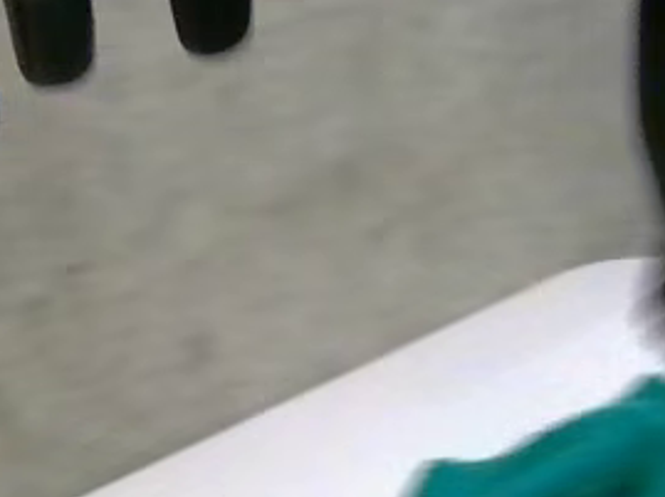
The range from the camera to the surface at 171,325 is 77.9 cm.
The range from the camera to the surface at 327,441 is 68.3 cm.
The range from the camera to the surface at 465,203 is 94.9 cm.
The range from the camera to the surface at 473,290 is 95.2 cm.
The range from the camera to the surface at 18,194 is 71.6 cm.
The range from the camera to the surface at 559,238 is 101.4 cm.
